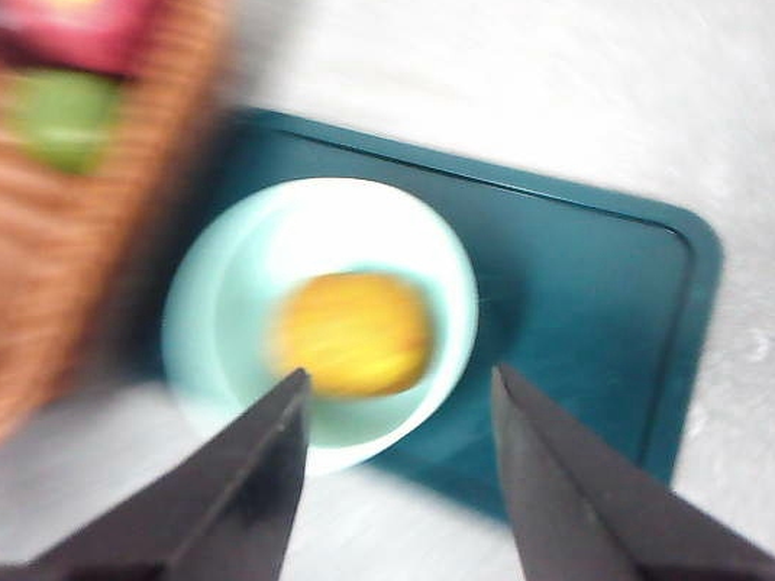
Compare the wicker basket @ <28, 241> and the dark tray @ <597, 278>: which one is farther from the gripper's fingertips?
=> The wicker basket
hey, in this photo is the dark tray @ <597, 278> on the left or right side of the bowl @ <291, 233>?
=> Right
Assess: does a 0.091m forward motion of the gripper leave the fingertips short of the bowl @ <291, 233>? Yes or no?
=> Yes
